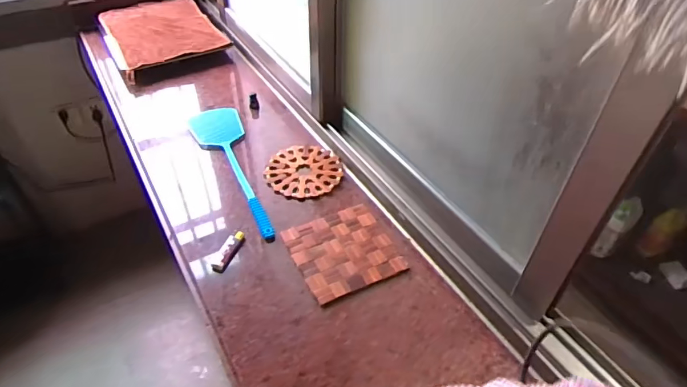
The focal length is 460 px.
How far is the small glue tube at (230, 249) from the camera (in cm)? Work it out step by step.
Opposite edges: (241, 231), (213, 271)
Real span: about 8.8 cm
Span in the image = sqrt((241 - 213)^2 + (271 - 231)^2) = 49 px
Depth = focal length * real span / span in the image = 460 * 8.8 / 49 = 82.6 cm
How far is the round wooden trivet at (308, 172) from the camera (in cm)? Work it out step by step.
Opposite edges: (263, 172), (343, 172)
Real span: about 17.3 cm
Span in the image = 343 - 263 = 80 px
Depth = focal length * real span / span in the image = 460 * 17.3 / 80 = 99.5 cm
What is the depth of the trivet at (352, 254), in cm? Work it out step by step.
Opposite edges: (298, 269), (386, 232)
Real span: about 17.2 cm
Span in the image = sqrt((386 - 298)^2 + (269 - 232)^2) = 95 px
Depth = focal length * real span / span in the image = 460 * 17.2 / 95 = 83.3 cm
